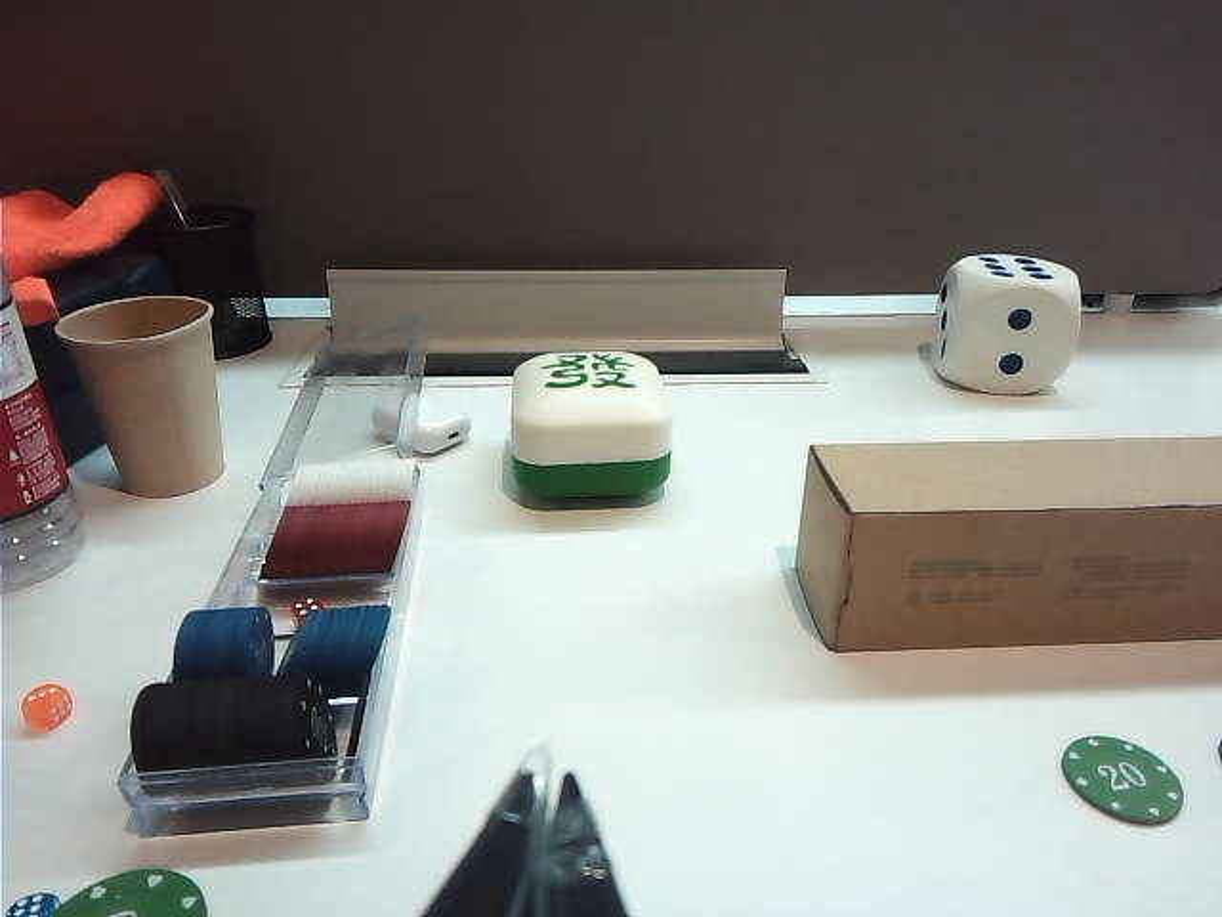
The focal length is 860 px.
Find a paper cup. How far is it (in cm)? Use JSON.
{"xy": [144, 392], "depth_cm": 44.8}
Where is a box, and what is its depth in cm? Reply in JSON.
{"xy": [1032, 545], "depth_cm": 34.9}
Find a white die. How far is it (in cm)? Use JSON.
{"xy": [1007, 321], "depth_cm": 59.4}
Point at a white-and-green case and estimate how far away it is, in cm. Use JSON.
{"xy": [594, 426], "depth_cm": 44.5}
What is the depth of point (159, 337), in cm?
44.0
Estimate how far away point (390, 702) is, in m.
0.338
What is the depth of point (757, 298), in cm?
71.2
